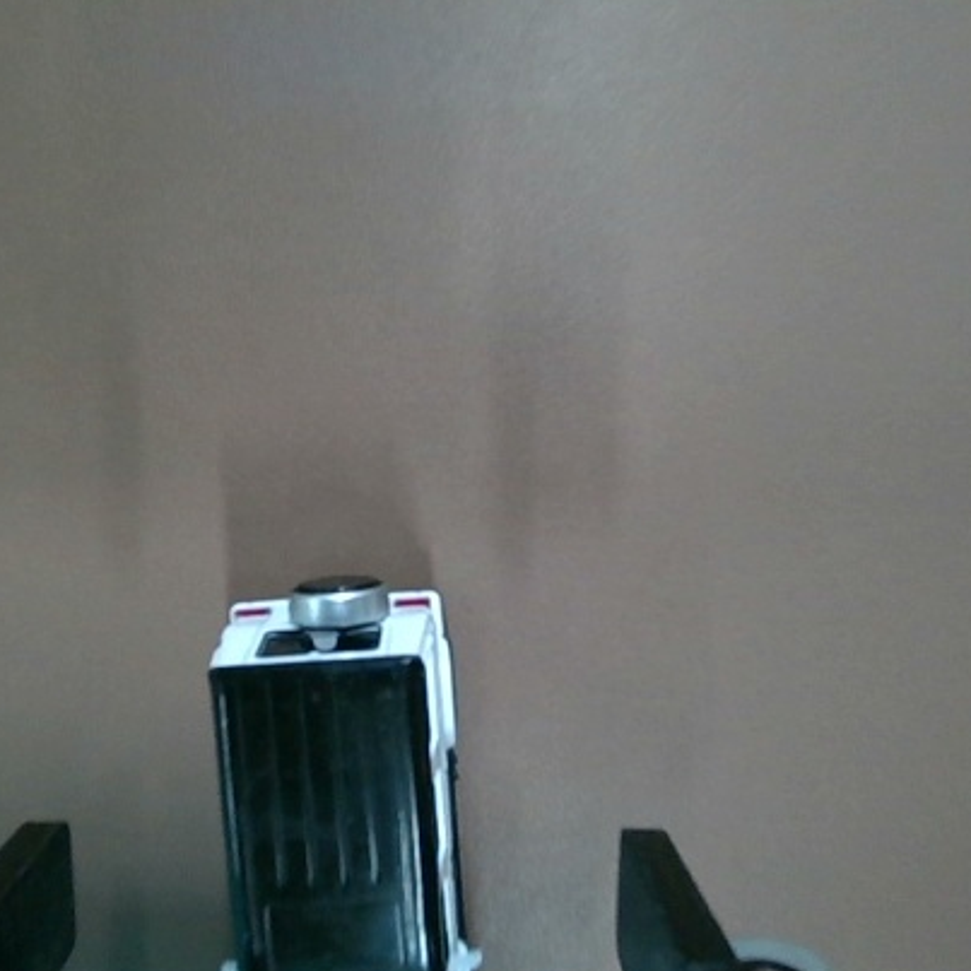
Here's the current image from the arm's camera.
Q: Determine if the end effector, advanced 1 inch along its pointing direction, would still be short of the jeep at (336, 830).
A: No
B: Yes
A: A
